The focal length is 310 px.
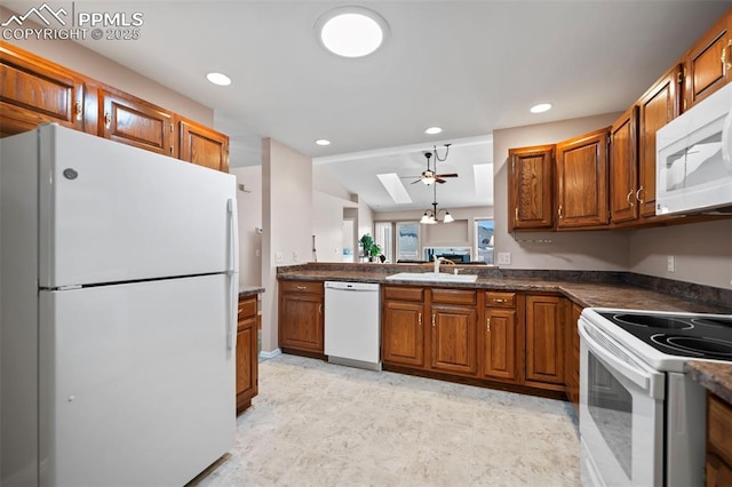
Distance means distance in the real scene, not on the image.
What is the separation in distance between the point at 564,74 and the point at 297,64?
5.91 feet

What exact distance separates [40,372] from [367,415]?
1843 millimetres

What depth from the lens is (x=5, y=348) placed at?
117cm

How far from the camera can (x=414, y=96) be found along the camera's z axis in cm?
247

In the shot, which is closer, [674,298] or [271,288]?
[674,298]

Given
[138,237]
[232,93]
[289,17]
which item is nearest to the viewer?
[138,237]

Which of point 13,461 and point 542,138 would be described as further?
point 542,138

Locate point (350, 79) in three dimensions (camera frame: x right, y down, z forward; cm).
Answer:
(-11, -115, 220)

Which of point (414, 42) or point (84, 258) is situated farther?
point (414, 42)

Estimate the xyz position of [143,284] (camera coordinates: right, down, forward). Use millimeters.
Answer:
(-948, 173, 1336)

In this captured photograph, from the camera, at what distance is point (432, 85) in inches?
90.1

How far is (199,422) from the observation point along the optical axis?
1.59 meters

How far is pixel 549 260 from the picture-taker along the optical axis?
305cm

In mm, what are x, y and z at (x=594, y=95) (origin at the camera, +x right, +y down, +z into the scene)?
(1777, -1153, 2441)

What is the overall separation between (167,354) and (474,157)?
5765 millimetres

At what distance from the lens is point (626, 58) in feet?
6.45

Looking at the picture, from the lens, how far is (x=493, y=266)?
321cm

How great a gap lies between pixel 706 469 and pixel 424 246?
27.9 feet

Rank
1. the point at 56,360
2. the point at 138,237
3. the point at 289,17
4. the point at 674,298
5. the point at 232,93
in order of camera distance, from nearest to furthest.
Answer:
1. the point at 56,360
2. the point at 138,237
3. the point at 289,17
4. the point at 674,298
5. the point at 232,93

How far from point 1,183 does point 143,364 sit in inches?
34.2

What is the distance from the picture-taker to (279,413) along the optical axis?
2314mm

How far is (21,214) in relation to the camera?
1138mm

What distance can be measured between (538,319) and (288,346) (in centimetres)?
255
